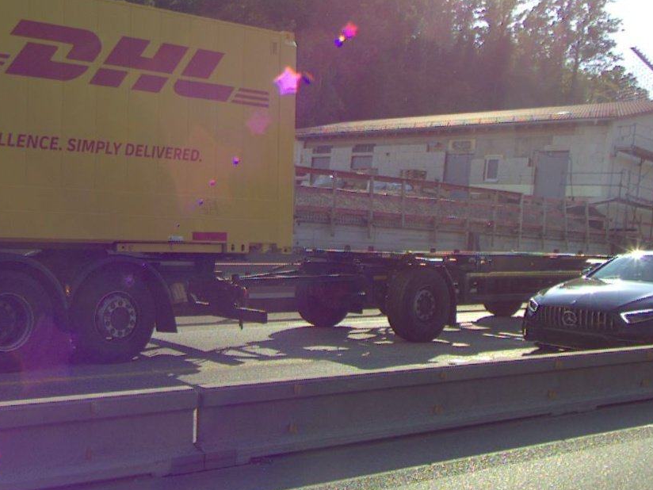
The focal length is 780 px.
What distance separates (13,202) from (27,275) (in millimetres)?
760

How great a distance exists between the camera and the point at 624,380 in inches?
330

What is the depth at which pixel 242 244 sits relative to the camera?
31.9ft

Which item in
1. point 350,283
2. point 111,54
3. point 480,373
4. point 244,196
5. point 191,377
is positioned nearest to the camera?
point 480,373

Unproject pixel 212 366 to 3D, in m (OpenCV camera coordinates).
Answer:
(-1.26, 1.29, 8.55)

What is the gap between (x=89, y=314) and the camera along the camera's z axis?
333 inches

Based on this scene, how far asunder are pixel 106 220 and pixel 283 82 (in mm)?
3033

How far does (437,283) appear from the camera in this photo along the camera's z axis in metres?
12.3

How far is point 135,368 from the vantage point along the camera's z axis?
814 cm

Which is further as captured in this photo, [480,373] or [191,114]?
[191,114]

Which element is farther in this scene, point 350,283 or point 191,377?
point 350,283

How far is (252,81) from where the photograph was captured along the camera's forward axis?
32.0 feet

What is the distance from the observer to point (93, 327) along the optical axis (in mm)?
8489

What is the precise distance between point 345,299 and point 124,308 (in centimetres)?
606

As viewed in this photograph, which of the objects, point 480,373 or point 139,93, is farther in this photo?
point 139,93

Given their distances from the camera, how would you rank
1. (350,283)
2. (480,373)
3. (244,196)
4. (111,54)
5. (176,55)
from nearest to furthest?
(480,373)
(111,54)
(176,55)
(244,196)
(350,283)

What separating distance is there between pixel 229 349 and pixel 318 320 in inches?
152

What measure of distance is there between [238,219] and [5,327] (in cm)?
313

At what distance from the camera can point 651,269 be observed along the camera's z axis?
514 inches

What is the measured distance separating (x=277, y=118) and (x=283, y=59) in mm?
751

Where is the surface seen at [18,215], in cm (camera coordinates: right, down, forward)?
(-319, -29, 770)

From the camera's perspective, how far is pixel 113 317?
8625mm

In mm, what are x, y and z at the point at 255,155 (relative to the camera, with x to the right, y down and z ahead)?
(-905, -1075, 9814)
